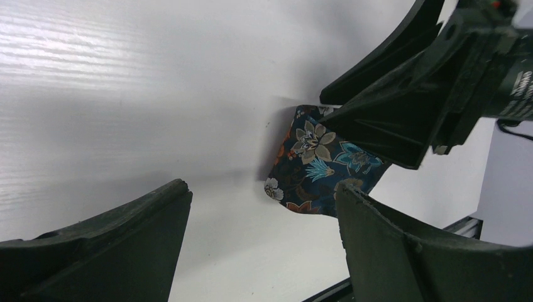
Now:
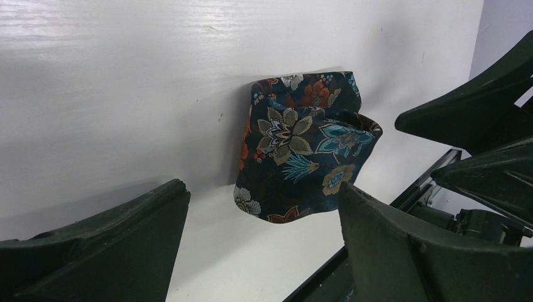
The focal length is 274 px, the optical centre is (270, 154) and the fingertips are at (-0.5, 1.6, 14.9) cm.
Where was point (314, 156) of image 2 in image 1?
[332, 164]
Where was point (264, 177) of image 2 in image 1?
[292, 171]
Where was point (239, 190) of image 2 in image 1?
[270, 180]
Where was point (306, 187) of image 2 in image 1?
[321, 187]
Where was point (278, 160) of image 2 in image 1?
[304, 160]
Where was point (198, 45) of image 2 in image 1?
[262, 72]
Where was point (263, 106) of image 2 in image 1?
[302, 119]
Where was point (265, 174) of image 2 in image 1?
[292, 169]
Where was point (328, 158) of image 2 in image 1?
[342, 168]
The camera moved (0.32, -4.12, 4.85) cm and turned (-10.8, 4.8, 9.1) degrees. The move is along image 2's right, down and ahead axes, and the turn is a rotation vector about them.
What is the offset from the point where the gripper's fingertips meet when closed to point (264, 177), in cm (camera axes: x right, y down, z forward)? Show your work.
Match in image 1: (292, 171)
Lens distortion: small
Corrected for the turn = (292, 171) rotated by (10.8, -4.8, -9.1) degrees = (267, 117)
Disparity in y = 117 − 177 = -60 px
Pixels from centre = 117 − 154 = -37 px
Depth = (focal length × move down − pixels from centre × move ahead) ÷ disparity = (274 × (-4.12) − (-37) × 4.85) ÷ (-60) = (-1128.88 − (-179.45)) ÷ (-60) = -949.43 ÷ (-60) = 15.8 cm
Right of the camera = (x − centre x) × depth ÷ focal length = (264 − 270) × 15.8 ÷ 274 = -0.3 cm
Down from the camera = (y − centre y) × depth ÷ focal length = (177 − 154) × 15.8 ÷ 274 = 1.3 cm
From the fingertips = (right, down, depth) − fingertips = (-0.3, 1.3, 15.8) − (-0.5, 1.6, 14.9) = (0.2, -0.3, 0.9) cm
Between the fingers? maybe
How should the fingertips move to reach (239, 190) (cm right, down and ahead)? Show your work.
Match in image 1: (270, 180)
Lens distortion: small
Corrected for the turn = (270, 180) rotated by (10.8, -4.8, -9.1) degrees = (247, 130)
Disparity in y = 130 − 190 = -60 px
Pixels from centre = 130 − 154 = -24 px
Depth = (focal length × move down − pixels from centre × move ahead) ÷ disparity = (274 × (-4.12) − (-24) × 4.85) ÷ (-60) = (-1128.88 − (-116.4)) ÷ (-60) = -1012.48 ÷ (-60) = 16.9 cm
Right of the camera = (x − centre x) × depth ÷ focal length = (239 − 270) × 16.9 ÷ 274 = -1.9 cm
Down from the camera = (y − centre y) × depth ÷ focal length = (190 − 154) × 16.9 ÷ 274 = 2.2 cm
From the fingertips = (right, down, depth) − fingertips = (-1.9, 2.2, 16.9) − (-0.5, 1.6, 14.9) = (-1.4, 0.6, 2.0) cm
Between the fingers? no
